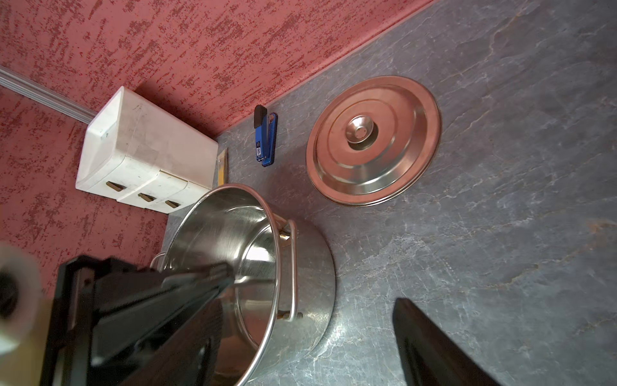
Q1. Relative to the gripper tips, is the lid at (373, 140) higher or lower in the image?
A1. higher

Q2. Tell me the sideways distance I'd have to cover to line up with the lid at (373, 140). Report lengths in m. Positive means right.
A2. +0.124

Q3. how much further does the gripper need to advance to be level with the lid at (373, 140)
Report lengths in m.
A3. 0.332

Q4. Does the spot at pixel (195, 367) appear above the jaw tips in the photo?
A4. no

